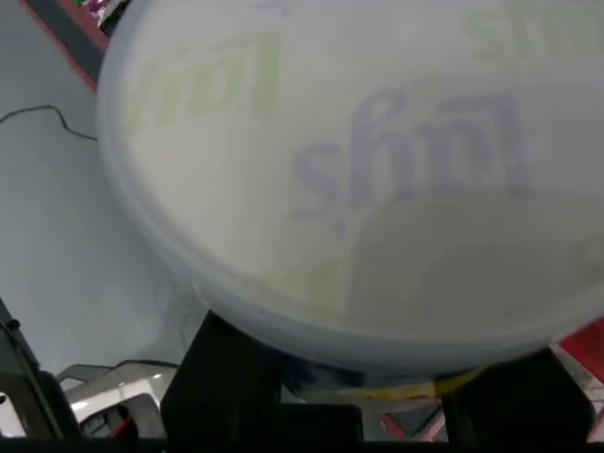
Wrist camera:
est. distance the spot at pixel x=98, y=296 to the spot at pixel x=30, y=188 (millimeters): 466
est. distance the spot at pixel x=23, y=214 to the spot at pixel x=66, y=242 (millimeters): 187
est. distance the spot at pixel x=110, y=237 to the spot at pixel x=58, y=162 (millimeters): 350
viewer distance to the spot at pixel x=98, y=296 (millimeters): 1235
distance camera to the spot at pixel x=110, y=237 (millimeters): 1299
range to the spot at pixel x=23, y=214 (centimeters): 134.7
